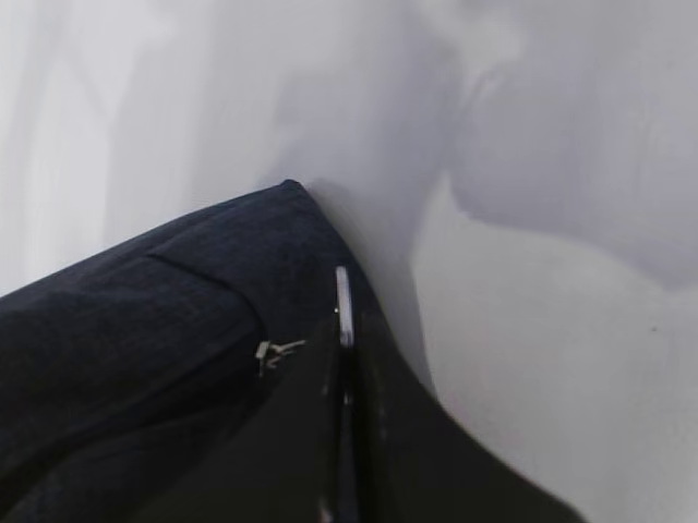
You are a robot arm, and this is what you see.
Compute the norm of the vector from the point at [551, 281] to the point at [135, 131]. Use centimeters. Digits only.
24.5

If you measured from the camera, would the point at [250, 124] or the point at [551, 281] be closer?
point at [551, 281]

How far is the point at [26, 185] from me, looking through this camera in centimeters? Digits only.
41.2

